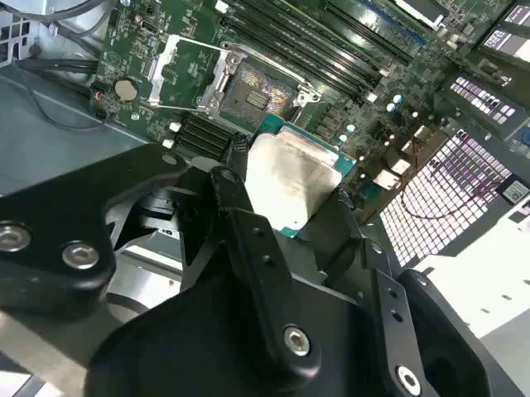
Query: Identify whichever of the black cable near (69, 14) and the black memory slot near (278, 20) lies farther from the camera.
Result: the black memory slot
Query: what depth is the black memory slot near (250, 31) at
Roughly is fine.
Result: ~278 mm
